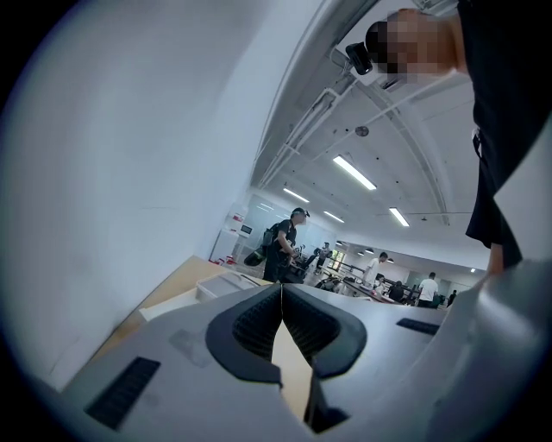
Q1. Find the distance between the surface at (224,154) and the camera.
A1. roughly 62.7 cm

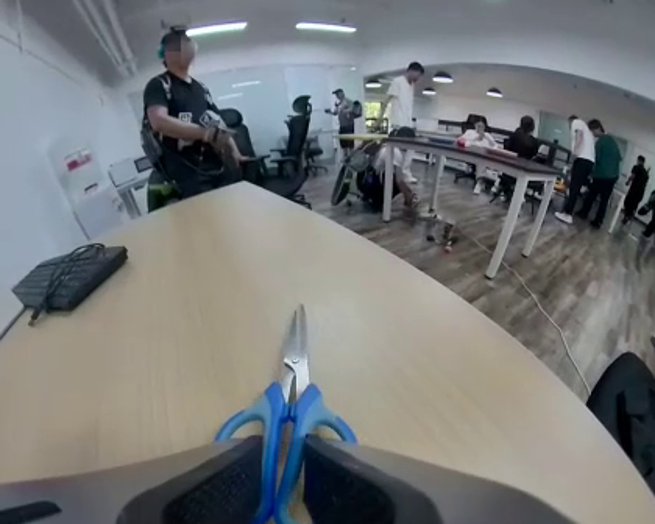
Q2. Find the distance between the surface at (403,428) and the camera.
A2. roughly 10.6 cm

